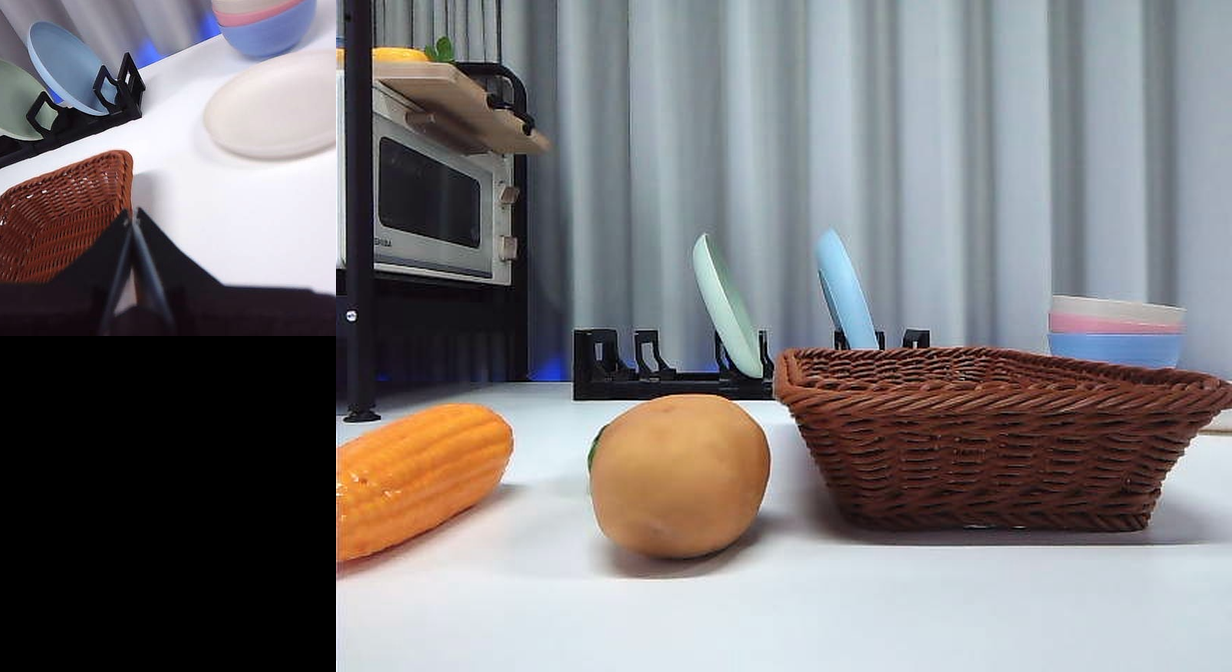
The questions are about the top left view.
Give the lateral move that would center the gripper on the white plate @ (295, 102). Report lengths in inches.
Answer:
right by 8.0 in
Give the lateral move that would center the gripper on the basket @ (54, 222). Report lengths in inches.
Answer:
left by 4.0 in
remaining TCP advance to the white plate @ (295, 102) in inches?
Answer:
around 12.2 in
